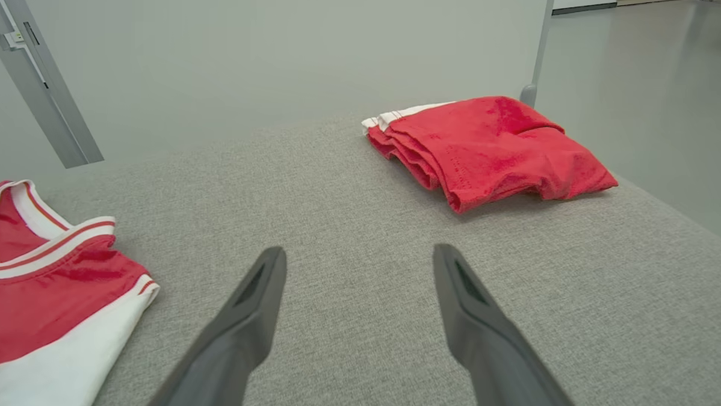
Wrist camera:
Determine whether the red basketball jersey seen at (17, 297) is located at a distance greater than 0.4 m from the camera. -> no
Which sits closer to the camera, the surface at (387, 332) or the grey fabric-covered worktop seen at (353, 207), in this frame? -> the surface at (387, 332)
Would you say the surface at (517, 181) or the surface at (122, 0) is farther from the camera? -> the surface at (122, 0)
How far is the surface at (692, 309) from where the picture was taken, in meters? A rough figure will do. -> 0.22 m
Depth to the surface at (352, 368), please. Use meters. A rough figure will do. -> 0.19 m
